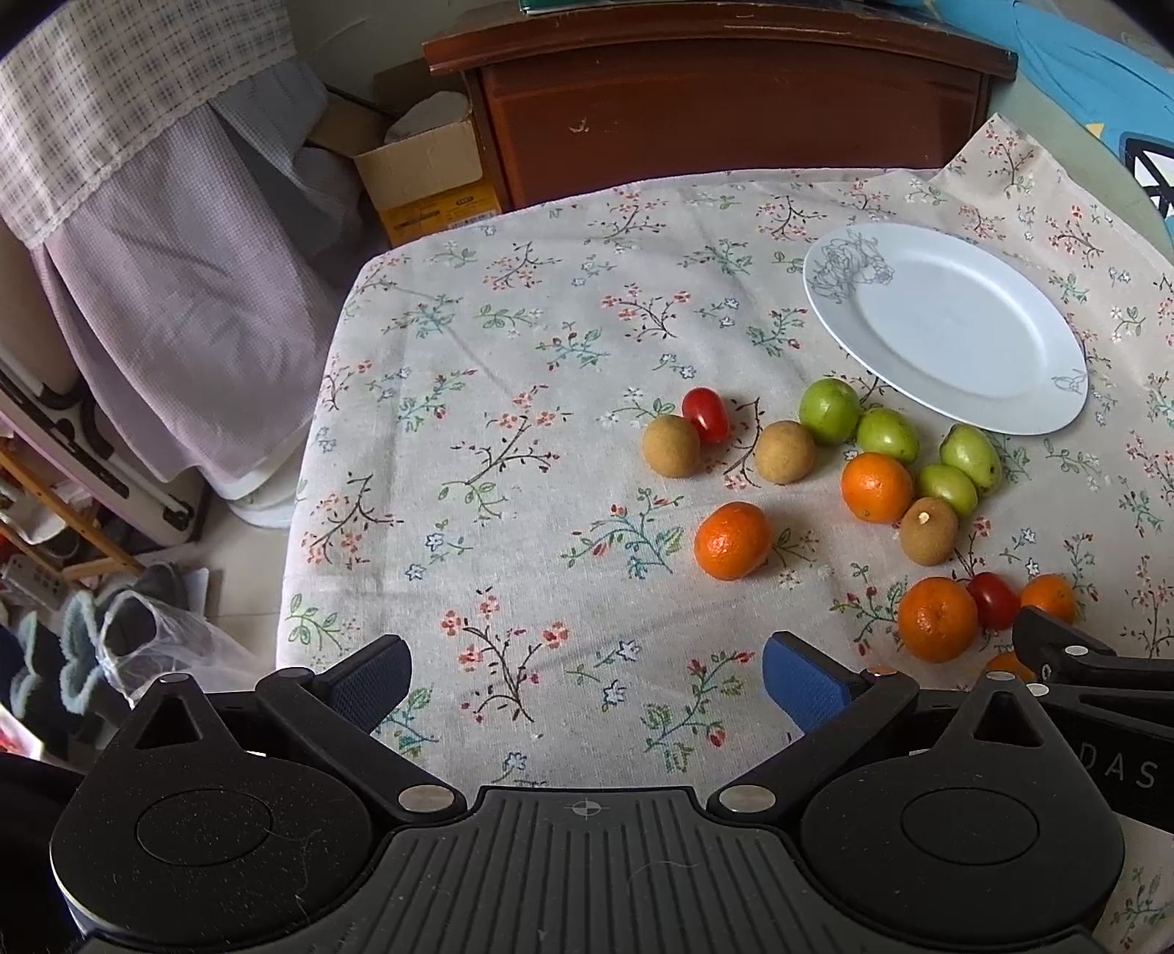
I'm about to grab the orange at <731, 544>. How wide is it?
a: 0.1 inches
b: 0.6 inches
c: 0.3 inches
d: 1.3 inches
d
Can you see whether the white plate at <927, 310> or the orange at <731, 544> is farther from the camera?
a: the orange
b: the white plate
b
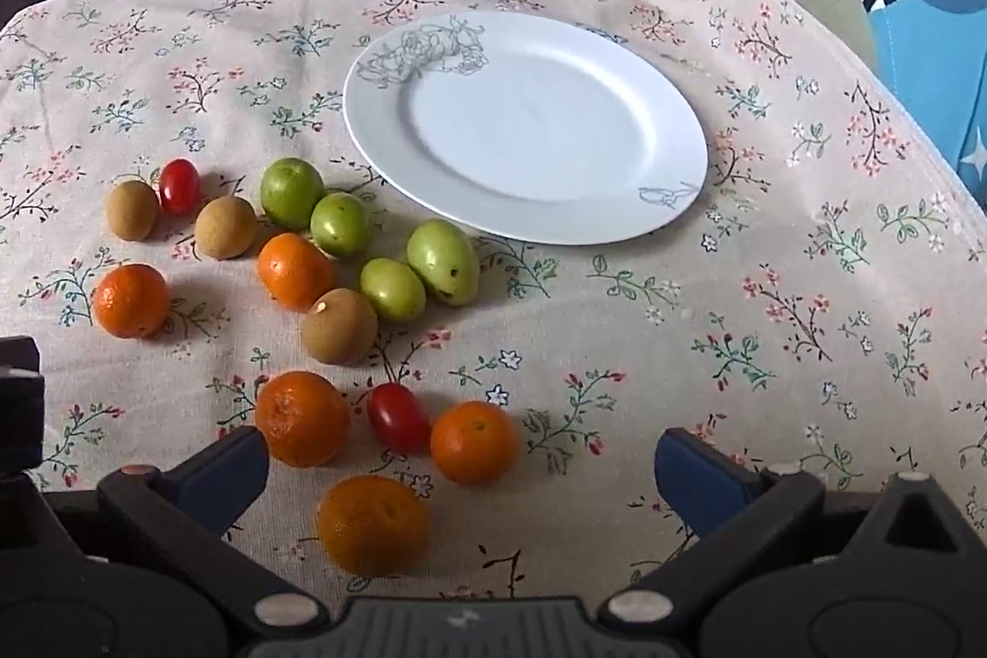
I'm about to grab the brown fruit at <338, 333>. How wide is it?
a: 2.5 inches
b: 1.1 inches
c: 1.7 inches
b
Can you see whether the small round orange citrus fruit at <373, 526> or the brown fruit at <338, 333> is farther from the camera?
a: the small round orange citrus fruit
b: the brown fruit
b
